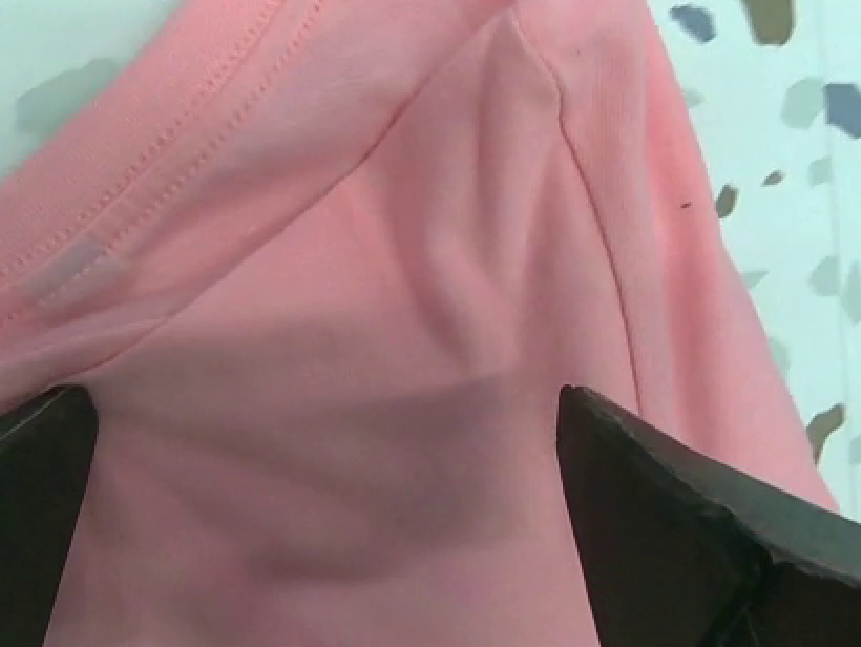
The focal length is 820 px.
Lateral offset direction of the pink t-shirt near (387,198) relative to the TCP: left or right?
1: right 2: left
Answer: 1
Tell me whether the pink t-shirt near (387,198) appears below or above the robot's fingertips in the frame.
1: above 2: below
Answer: 1
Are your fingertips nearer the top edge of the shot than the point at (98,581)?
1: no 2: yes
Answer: 2
